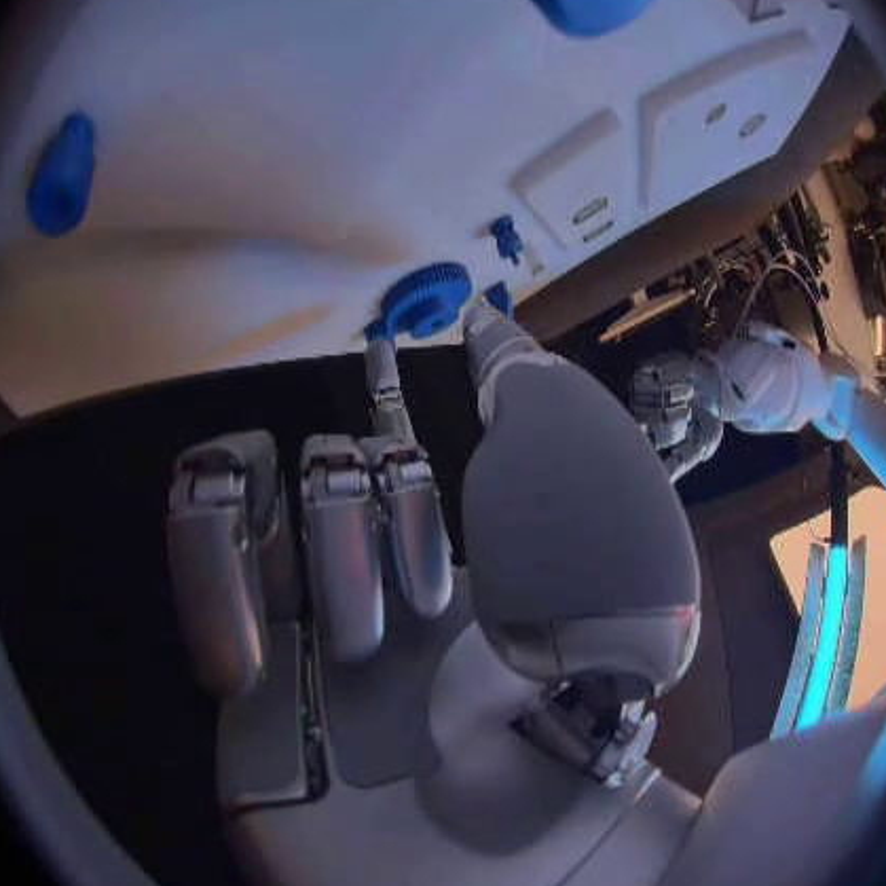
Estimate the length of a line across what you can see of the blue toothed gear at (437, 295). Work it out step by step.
True span ≈ 5.7 cm
Edge pixels: (384, 323), (471, 279)
Apparent span = √((471 - 384)² + (323 - 279)²) = 97 px
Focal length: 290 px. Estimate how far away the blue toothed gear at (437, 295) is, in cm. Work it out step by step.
Distance = focal length · true span / apparent span = 290 · 5.7 / 97 = 17.0 cm
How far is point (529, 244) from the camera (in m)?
0.173
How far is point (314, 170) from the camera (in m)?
0.063
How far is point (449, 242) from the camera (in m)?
0.140
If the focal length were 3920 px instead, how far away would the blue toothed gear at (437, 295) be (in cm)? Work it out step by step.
Distance = focal length · true span / apparent span = 3920 · 5.7 / 97 = 230.4 cm
